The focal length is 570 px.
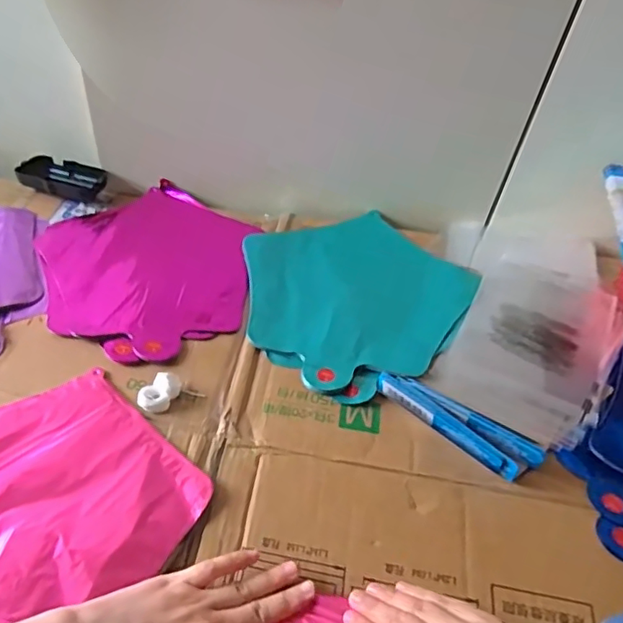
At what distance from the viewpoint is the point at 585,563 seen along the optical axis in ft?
1.378

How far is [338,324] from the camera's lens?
564 millimetres

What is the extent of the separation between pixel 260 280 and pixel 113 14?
0.315 metres

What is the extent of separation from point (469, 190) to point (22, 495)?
0.590 m

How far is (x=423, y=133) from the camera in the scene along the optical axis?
725mm

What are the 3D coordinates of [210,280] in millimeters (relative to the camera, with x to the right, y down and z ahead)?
(-107, -31, 595)

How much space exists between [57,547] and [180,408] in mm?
153

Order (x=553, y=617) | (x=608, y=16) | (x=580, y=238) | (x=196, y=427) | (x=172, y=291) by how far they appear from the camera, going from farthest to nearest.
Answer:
(x=580, y=238)
(x=608, y=16)
(x=172, y=291)
(x=196, y=427)
(x=553, y=617)

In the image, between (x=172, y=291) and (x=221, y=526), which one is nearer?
(x=221, y=526)

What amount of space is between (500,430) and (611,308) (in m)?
0.235

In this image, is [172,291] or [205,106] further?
[205,106]

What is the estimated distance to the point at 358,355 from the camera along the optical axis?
535mm

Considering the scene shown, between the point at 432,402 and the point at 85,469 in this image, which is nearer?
the point at 85,469

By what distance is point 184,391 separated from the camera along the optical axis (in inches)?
19.12

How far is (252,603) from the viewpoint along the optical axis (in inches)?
13.84

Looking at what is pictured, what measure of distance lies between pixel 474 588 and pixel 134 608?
0.232 meters

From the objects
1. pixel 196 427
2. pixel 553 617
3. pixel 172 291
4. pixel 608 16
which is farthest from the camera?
pixel 608 16

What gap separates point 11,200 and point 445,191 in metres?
0.526

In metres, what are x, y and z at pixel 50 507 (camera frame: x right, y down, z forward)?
(-0.195, 0.146, 0.388)

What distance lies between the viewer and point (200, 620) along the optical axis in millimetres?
325

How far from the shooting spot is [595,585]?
16.05 inches

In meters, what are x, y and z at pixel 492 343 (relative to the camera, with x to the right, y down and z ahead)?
(0.162, 0.033, 0.561)

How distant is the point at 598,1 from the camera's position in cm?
64.7
